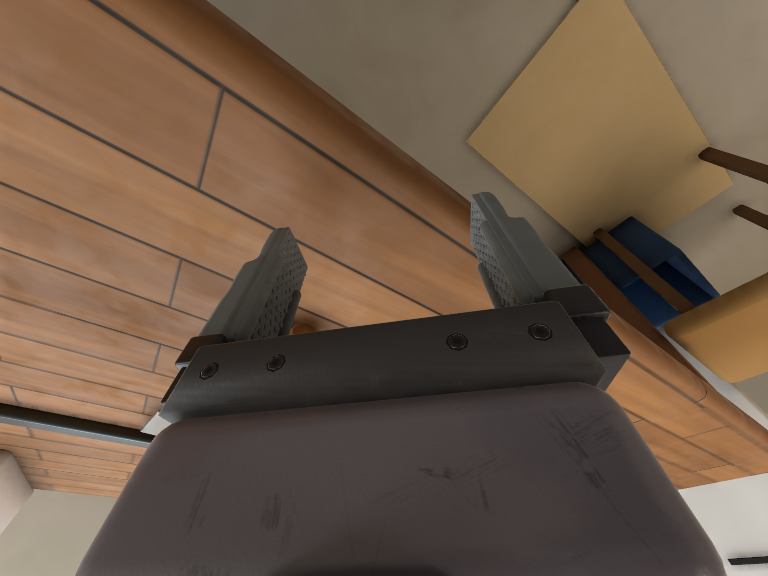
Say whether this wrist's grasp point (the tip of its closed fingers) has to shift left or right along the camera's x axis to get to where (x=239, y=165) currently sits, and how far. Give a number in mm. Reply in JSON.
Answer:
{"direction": "left", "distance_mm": 80}

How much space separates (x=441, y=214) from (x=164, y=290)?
219 millimetres

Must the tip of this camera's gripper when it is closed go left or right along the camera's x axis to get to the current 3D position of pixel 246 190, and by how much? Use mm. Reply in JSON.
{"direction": "left", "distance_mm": 81}

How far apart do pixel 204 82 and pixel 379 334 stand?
0.150 m

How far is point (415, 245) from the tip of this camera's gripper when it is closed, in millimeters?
46

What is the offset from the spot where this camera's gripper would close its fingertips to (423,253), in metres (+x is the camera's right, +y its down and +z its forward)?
(0.029, 0.005, 0.044)

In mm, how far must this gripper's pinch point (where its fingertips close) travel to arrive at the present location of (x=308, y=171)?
56

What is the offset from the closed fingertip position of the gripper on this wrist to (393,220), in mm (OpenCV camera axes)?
(7, -14, 27)

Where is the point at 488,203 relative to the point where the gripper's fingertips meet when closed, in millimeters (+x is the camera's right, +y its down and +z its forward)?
(49, -9, -26)

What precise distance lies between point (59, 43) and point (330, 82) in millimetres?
724

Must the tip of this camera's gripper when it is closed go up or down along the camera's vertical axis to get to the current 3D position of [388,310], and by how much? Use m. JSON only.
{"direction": "down", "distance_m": 0.049}

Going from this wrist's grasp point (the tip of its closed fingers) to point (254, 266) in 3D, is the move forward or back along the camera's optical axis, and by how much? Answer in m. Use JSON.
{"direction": "back", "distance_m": 0.030}

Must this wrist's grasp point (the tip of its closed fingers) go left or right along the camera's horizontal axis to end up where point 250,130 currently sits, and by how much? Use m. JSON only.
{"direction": "left", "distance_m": 0.068}

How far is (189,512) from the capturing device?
45mm

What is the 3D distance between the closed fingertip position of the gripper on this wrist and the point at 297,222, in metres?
0.062

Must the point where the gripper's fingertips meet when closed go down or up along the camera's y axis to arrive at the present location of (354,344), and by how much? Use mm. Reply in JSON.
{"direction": "down", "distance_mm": 43}

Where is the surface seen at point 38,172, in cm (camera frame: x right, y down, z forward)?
(-19.6, -6.6, 15.6)

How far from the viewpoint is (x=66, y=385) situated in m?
0.310

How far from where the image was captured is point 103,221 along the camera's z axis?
17.6cm

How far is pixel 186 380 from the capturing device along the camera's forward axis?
68mm
